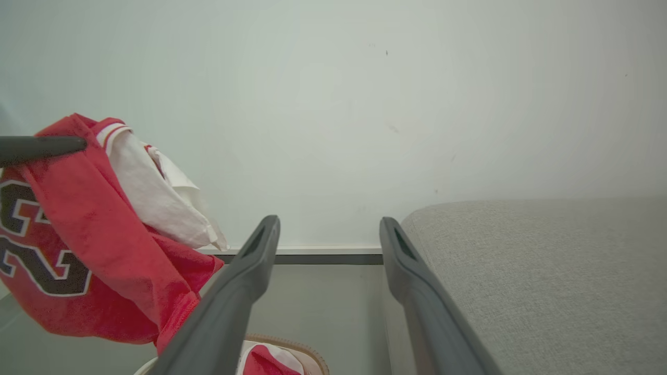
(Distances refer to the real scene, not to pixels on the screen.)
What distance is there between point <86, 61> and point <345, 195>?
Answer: 72.3 centimeters.
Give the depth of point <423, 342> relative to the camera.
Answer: 6.2 centimeters.
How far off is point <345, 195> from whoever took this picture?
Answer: 71.3 centimeters.
